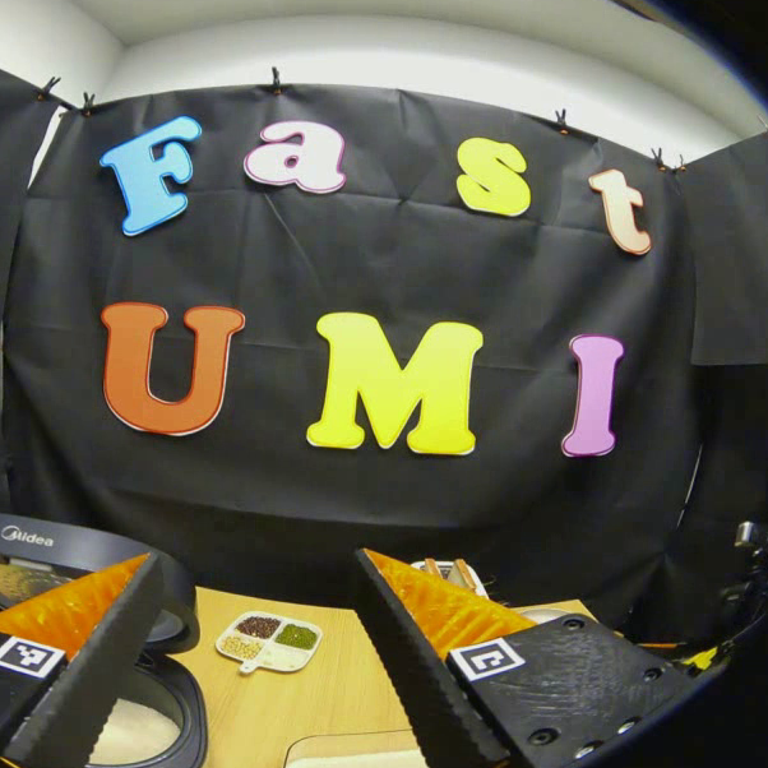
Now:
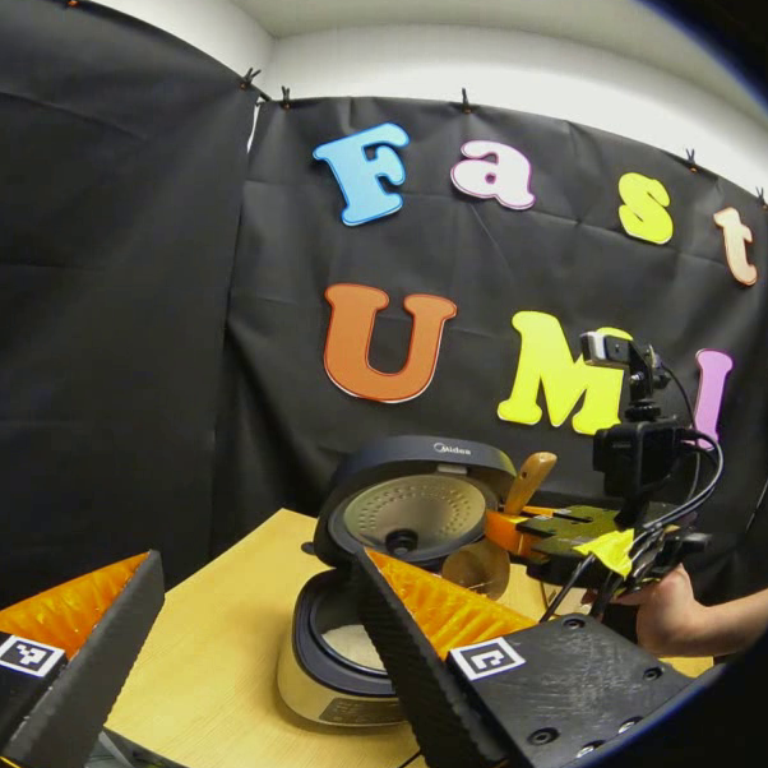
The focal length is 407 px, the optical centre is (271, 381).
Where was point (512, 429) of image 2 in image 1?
[329, 455]
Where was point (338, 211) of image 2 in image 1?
[119, 220]
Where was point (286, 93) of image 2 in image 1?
[89, 100]
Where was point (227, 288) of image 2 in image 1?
[6, 319]
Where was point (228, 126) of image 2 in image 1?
[14, 143]
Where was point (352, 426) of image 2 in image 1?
[144, 464]
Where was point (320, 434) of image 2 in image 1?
[113, 474]
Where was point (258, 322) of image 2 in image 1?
[36, 353]
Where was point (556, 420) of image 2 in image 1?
[386, 440]
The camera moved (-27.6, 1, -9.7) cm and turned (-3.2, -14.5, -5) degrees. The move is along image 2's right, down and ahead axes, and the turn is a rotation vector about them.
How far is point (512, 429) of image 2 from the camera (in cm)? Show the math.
Same point in image 1: (329, 455)
Lens distortion: too large to triangulate
Depth by eye ≈ 84.0 cm
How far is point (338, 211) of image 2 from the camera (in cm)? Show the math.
Same point in image 1: (119, 220)
Lens distortion: too large to triangulate
Depth by eye ≈ 98.2 cm
